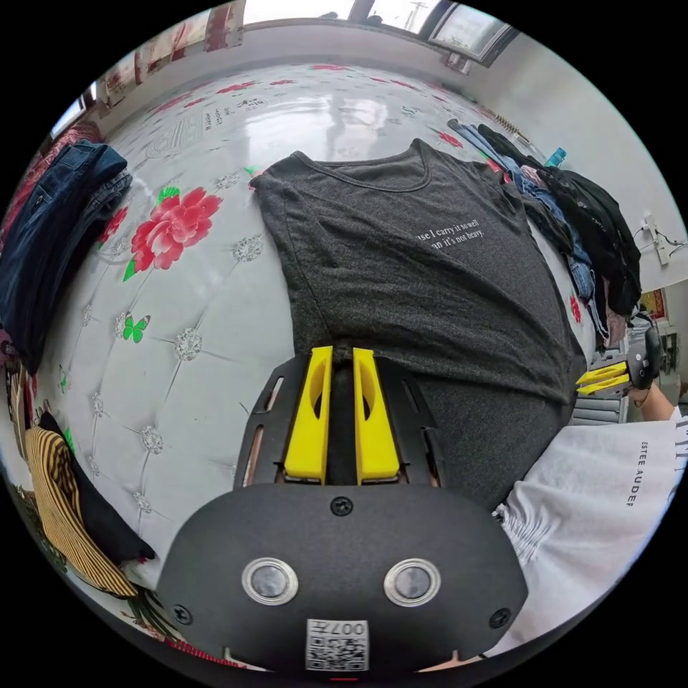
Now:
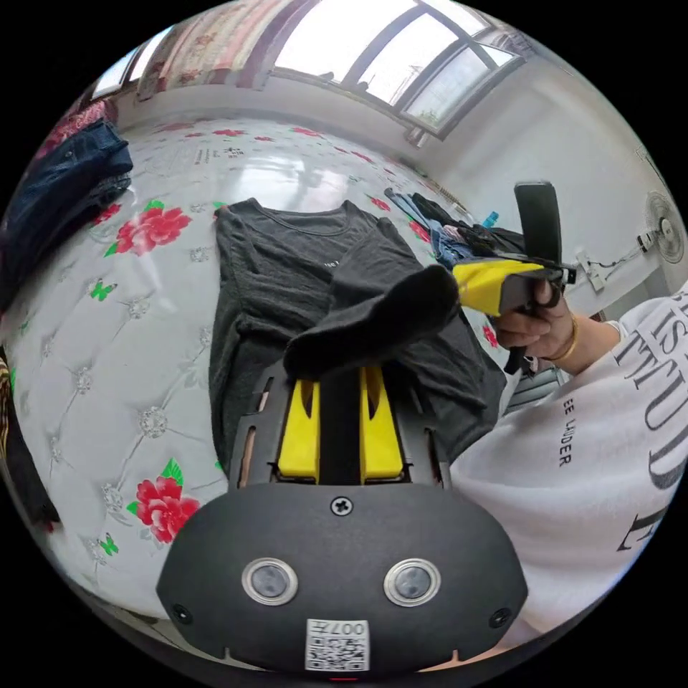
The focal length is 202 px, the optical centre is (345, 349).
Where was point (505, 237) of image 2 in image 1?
[585, 187]
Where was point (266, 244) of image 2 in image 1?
[336, 218]
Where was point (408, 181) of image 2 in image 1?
[462, 109]
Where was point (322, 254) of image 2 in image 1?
[410, 222]
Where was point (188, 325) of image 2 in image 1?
[262, 360]
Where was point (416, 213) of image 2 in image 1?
[489, 149]
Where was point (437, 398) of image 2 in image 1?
[531, 401]
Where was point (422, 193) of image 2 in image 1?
[485, 124]
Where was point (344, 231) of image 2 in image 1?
[427, 183]
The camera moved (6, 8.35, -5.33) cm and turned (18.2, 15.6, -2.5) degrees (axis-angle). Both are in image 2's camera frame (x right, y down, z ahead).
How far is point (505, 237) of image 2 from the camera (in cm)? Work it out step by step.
In image 1: (585, 187)
Lens distortion: too large to triangulate
Depth: about 65.0 cm
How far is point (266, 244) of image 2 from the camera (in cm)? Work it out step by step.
In image 1: (336, 218)
Lens distortion: too large to triangulate
Depth: about 27.1 cm
